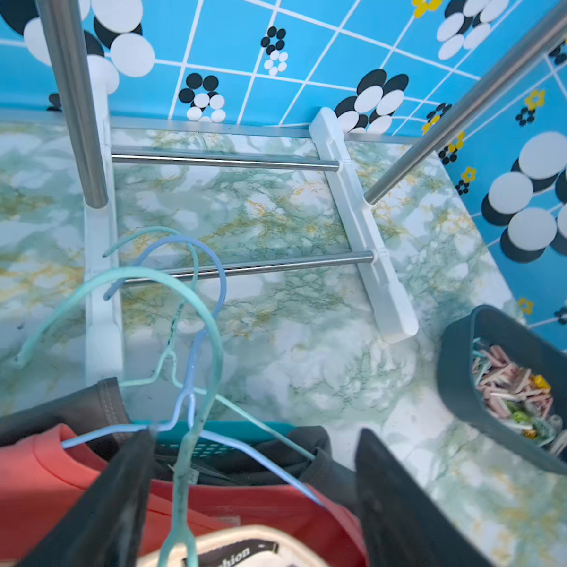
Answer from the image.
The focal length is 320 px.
the grey garment at 313,440 left/right from fingers (centimetres)	right: 5.5
the grey garment at 313,440 z distance from camera (centimetres)	26.4
